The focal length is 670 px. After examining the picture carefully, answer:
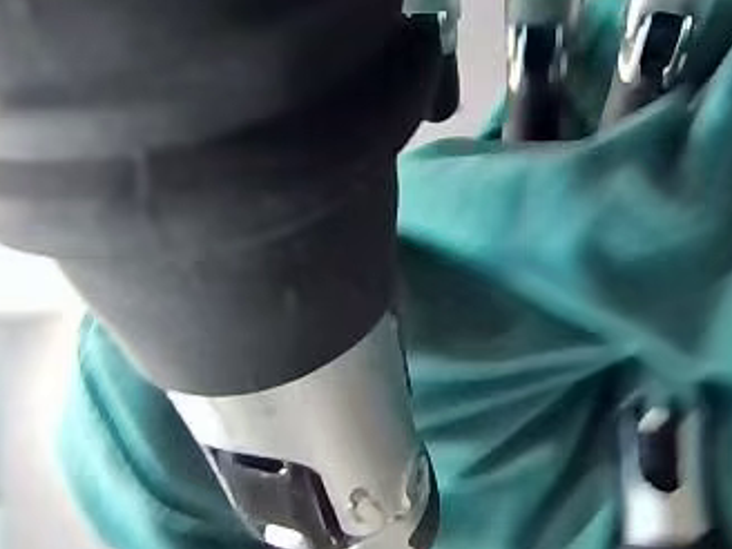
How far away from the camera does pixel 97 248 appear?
0.058 metres

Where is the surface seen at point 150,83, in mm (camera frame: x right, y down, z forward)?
(-15, -14, 52)

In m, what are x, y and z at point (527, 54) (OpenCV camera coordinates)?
(0.033, -0.045, 0.132)

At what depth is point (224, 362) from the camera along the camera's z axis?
0.232 ft

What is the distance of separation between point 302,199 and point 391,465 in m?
0.045

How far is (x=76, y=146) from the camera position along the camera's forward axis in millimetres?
56

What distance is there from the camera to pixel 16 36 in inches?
1.96

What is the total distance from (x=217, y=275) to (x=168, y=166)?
1.1 cm

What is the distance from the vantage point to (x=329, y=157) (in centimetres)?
5.9

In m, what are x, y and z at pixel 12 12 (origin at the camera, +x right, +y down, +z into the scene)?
(-0.023, -0.018, 0.049)

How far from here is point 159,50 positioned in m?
0.050

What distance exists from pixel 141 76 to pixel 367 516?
0.063m

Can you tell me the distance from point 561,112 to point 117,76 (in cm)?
10.3

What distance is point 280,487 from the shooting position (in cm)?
8.6

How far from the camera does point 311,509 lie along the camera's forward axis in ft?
0.290

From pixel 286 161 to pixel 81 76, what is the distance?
0.016 metres

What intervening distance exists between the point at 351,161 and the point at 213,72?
0.56 inches

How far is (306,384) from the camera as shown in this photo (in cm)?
7.5
